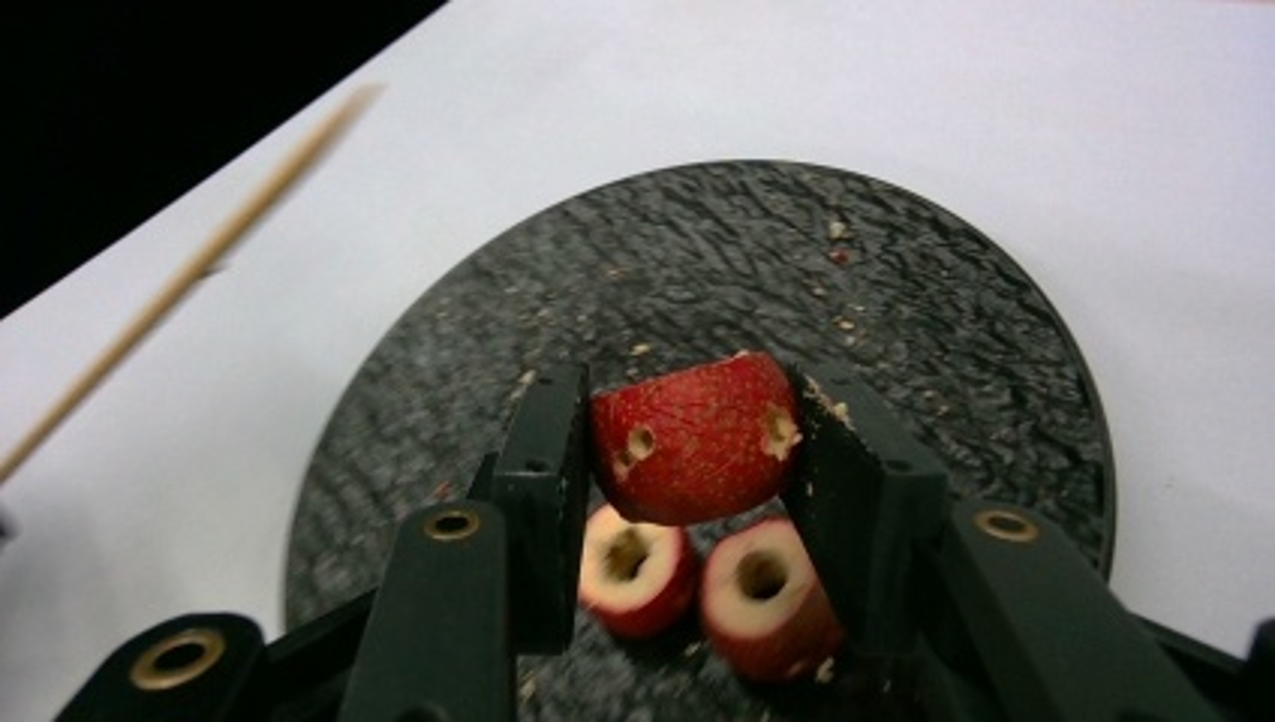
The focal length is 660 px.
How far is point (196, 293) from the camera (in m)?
0.349
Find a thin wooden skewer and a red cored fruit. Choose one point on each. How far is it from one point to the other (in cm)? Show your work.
Thin wooden skewer: pixel (317, 142), depth ≈ 42.1 cm
Red cored fruit: pixel (696, 434), depth ≈ 8.7 cm
Offset in the image plane ≈ 26.2 cm
Depth offset = 42.1 - 8.7 = 33.4 cm
Distance = √(offset in the image plane² + depth offset²) = √(26.2² + 33.4²) = 42.4 cm
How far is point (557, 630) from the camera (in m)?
0.074
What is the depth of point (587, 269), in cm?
22.5
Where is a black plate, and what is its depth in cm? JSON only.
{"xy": [711, 260], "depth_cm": 21.1}
